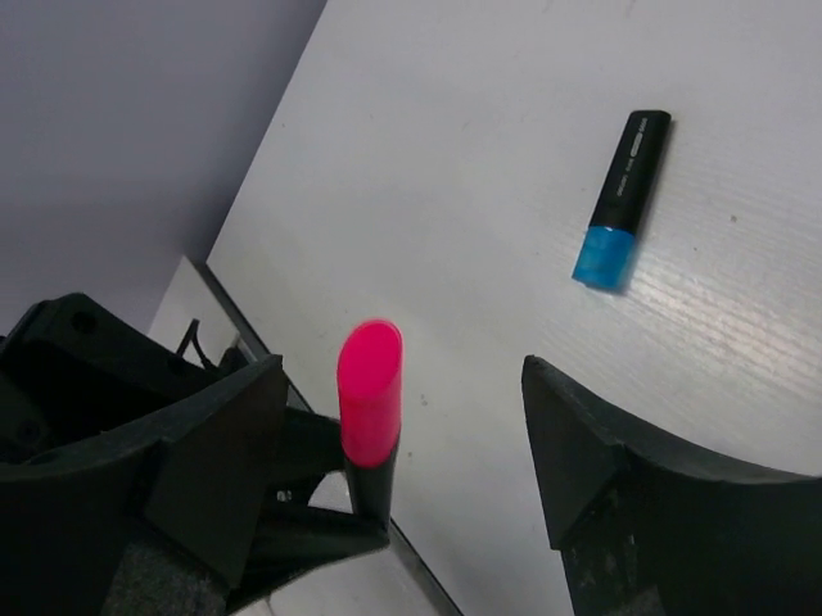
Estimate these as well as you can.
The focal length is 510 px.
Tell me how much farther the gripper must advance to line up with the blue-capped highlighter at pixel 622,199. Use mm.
I'd say 145 mm.

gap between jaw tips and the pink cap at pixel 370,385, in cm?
2.8 cm, roughly.

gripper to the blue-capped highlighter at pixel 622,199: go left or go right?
Should be right.

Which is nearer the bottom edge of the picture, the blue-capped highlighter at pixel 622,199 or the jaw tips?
The jaw tips are nearer the bottom of the picture than the blue-capped highlighter at pixel 622,199.

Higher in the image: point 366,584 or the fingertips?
The fingertips are higher in the image.

